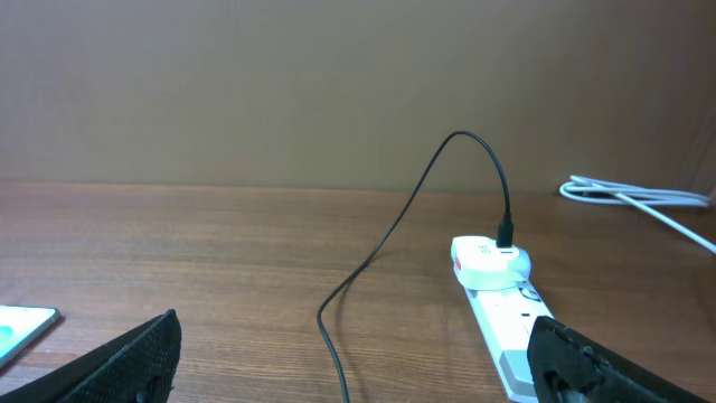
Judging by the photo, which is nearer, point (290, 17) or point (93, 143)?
point (290, 17)

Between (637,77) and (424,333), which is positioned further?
(637,77)

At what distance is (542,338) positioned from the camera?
0.089 m

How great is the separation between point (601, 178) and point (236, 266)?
58.9 cm

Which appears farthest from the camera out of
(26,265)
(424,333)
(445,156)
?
(445,156)

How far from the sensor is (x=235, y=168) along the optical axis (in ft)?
2.093

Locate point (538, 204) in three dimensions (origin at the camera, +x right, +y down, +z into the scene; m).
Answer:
(0.296, 0.006, 0.579)

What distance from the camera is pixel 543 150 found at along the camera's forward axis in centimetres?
58.9

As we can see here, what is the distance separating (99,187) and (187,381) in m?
0.509

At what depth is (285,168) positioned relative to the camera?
0.632 m

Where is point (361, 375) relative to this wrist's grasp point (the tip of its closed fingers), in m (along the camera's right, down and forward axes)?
(0.006, 0.108, 0.201)

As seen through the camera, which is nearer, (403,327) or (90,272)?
(403,327)

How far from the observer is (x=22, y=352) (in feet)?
1.042

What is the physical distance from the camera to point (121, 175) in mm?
658

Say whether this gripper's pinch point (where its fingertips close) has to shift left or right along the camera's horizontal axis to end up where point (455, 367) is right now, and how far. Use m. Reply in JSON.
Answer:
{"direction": "right", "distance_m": 0.085}

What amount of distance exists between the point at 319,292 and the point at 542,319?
0.319 metres

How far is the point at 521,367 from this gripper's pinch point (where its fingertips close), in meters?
0.241

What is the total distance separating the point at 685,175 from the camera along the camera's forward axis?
23.06 inches

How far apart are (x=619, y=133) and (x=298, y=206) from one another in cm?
51.9

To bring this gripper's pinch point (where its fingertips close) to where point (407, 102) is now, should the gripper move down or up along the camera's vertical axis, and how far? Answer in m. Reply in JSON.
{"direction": "up", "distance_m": 0.189}

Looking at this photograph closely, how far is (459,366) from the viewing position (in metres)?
0.303

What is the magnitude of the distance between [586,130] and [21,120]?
0.945 metres

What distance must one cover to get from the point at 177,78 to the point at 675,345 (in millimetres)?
702

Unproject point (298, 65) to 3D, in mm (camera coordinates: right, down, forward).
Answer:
(-86, -207, 554)

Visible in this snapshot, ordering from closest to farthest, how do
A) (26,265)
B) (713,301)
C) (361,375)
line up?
(361,375), (713,301), (26,265)

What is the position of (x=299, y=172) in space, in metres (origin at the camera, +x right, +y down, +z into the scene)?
(-0.096, -0.048, 0.634)

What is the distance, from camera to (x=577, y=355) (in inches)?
2.94
